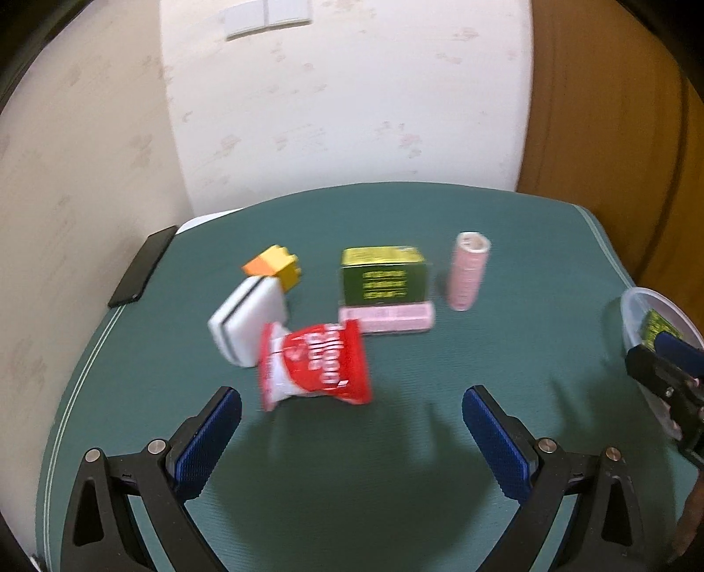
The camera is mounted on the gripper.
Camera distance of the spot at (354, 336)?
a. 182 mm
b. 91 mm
a. 182 mm
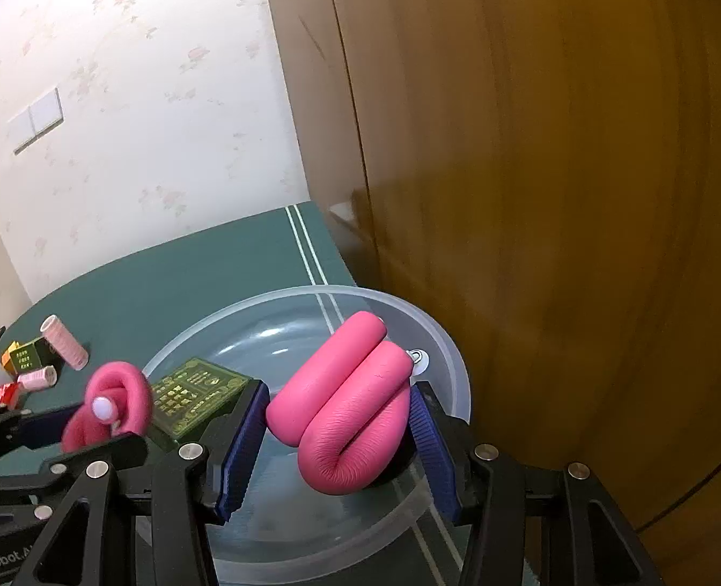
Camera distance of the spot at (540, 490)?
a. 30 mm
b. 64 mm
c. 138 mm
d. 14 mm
b. 64 mm
